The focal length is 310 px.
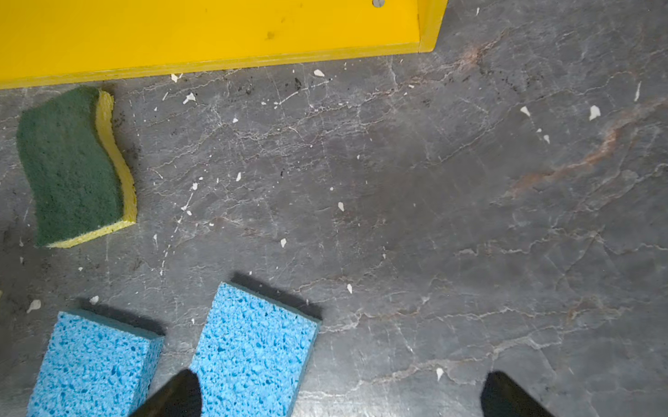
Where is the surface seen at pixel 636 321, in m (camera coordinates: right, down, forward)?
(0.199, 0.070, 0.193)

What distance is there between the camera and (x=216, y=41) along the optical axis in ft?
0.838

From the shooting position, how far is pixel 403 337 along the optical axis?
21.2cm

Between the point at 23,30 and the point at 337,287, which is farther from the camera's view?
the point at 23,30

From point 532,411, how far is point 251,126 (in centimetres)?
23.9

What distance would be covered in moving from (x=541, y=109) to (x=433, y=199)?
103mm

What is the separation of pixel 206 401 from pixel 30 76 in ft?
0.971

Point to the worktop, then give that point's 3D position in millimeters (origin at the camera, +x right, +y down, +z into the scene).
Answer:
(540, 219), at (147, 7, 211)

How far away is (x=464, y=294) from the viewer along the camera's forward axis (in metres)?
0.210

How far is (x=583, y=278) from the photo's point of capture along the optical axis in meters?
0.201

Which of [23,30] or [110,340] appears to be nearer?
[110,340]

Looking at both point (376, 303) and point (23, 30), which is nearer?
point (376, 303)

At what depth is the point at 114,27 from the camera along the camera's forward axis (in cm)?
27.2

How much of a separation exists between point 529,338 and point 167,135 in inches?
12.16

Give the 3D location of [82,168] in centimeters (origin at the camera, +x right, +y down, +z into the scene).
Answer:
(-19.0, -2.8, 24.0)

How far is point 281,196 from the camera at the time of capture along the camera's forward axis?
239 mm

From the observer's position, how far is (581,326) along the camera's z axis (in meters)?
0.197

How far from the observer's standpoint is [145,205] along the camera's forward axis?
254mm
